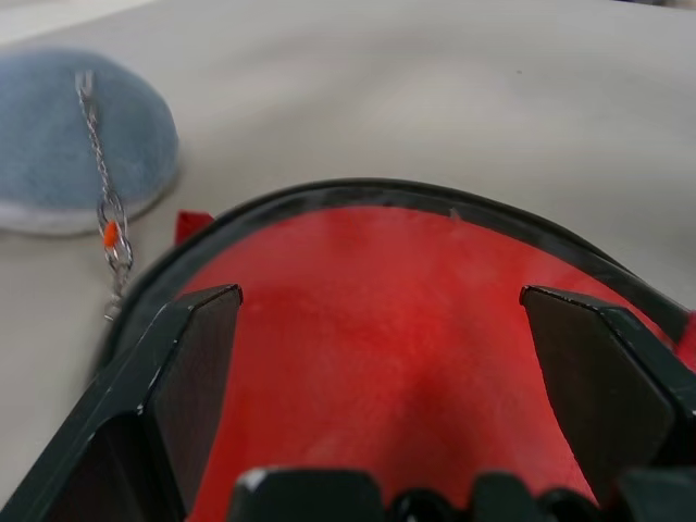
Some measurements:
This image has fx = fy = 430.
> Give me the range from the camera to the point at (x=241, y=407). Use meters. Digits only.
0.126
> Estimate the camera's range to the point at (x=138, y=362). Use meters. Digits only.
0.065
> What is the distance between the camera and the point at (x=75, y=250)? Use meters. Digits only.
0.180
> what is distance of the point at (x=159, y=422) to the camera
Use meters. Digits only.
0.061
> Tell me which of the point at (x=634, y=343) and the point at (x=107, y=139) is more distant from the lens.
point at (x=107, y=139)
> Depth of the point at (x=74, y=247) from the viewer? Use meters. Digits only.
0.181
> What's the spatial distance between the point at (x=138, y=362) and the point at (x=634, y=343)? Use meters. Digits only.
0.078
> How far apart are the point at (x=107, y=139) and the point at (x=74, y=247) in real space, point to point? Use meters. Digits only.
0.050
